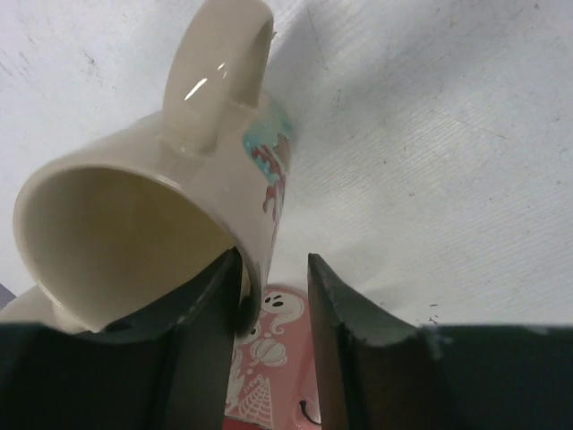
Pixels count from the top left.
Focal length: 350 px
What's the left-right separation from the fingertips to the cream mug seen at (120, 219)? I need it in millimetres. Just the number. Count right as positive.
=> -74
Are my finger tips less than 50 mm off from the pink mug seen at (271, 393)? (yes/no)
=> no
How far past the fingertips, in the pointing direction, is the cream mug seen at (120, 219)? I need it in millimetres. Just the number.
=> 24
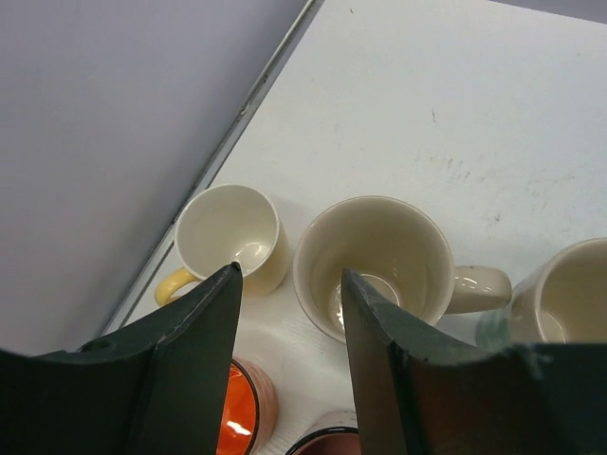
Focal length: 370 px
What's the left-right separation from the fingertips to the cream painted mug seen at (560, 305)? I need it in millimetres. Just the number. Use signs: + is right.
=> 207
How far past the fingertips, in the pointing direction, is the cream painted mug seen at (560, 305)? I need it in millimetres. Just the number.
=> 60
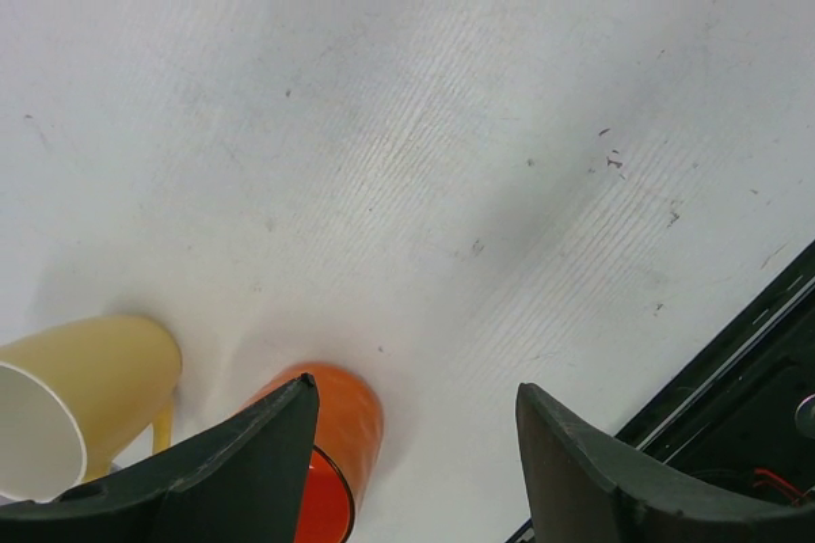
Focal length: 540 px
What's the left-right separation from the fingertips to the orange mug seen at (347, 437)? I need it in millimetres. Just the number. Use signs: + is right.
=> -40
How far past the fingertips, in the pointing direction, is the yellow mug seen at (86, 383)? I need it in millimetres. Just the number.
=> 63
